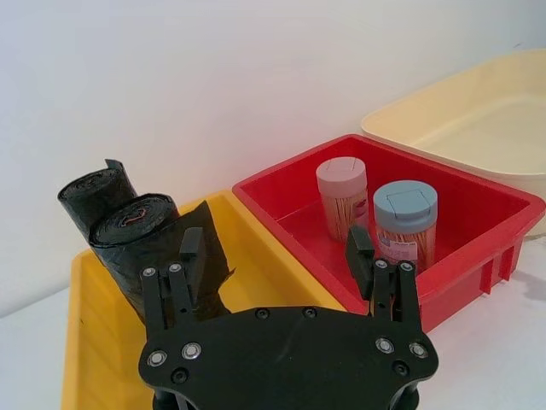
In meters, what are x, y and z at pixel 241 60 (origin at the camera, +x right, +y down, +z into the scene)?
(-0.040, -0.186, 0.419)

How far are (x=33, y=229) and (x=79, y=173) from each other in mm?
86

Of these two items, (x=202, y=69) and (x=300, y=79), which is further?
(x=300, y=79)

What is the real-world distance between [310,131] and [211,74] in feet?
0.549

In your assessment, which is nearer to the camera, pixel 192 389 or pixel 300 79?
pixel 192 389

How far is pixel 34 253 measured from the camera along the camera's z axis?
0.403m

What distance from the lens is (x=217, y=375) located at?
9.3 cm

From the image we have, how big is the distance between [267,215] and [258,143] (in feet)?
0.579

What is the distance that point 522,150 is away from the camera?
43.4cm

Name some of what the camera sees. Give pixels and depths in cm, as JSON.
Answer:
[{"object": "garbage bag", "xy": [91, 195], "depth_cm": 23.1}, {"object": "pink-lidded jar", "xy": [342, 196], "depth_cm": 33.4}, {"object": "yellow bin", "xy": [81, 333], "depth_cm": 25.8}]

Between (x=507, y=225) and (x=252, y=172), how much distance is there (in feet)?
1.054

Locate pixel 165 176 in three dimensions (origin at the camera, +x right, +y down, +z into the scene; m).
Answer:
(-0.140, -0.042, 0.433)

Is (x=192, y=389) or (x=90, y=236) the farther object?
(x=90, y=236)

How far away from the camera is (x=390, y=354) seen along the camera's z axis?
99 millimetres

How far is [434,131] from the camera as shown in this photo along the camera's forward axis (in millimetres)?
518

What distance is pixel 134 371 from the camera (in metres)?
0.294

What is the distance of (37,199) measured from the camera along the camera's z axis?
1.249 feet

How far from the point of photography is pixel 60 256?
418 mm
